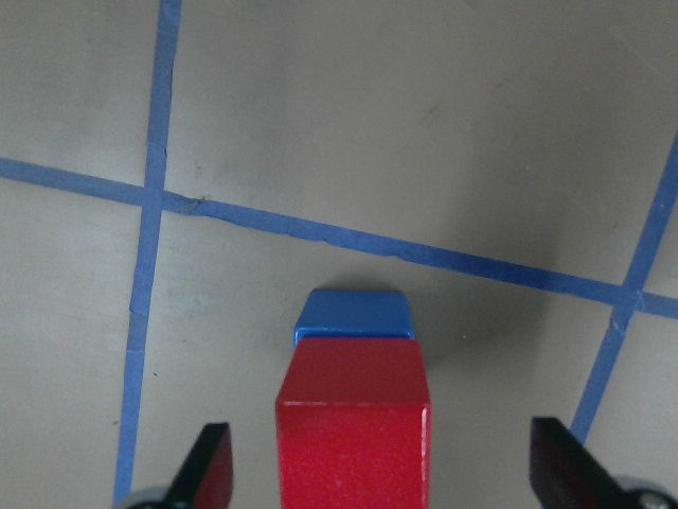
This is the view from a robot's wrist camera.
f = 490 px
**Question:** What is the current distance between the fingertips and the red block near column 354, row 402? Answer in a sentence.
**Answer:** I'd put it at 1.4 cm.

